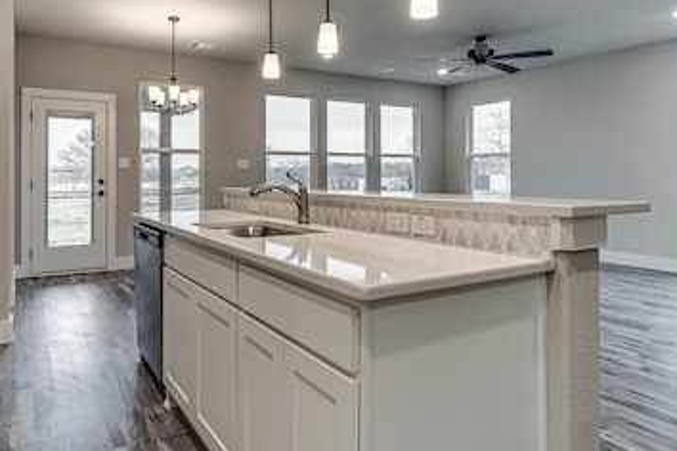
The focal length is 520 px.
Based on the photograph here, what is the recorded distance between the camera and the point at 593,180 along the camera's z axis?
7048 millimetres

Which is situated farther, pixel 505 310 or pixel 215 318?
pixel 215 318

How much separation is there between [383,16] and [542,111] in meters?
3.54

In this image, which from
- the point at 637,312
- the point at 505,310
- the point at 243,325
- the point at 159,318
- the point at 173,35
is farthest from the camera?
the point at 173,35

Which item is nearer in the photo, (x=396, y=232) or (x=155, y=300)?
(x=396, y=232)

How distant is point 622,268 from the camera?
667 cm

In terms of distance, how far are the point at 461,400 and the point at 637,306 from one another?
414 cm

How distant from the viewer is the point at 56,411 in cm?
251

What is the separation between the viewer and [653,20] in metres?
5.35

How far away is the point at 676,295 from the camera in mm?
5213

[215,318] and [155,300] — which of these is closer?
[215,318]

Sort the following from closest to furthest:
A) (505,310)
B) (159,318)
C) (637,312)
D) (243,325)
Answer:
(505,310)
(243,325)
(159,318)
(637,312)

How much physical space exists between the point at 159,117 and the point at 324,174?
2.63 m

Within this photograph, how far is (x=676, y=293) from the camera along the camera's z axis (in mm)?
5290

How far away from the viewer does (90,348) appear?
11.1ft

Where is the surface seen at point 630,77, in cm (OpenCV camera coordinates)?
(357, -186, 655)

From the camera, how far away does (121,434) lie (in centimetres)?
233

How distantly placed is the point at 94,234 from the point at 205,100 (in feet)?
7.22

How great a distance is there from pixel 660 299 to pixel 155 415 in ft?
15.1

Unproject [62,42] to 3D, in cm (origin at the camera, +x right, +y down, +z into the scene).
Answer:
(-319, -211, 559)

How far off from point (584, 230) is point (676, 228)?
5.78m

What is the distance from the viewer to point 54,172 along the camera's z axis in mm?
5675

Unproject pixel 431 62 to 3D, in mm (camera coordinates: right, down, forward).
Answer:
(1233, -2248, 7006)
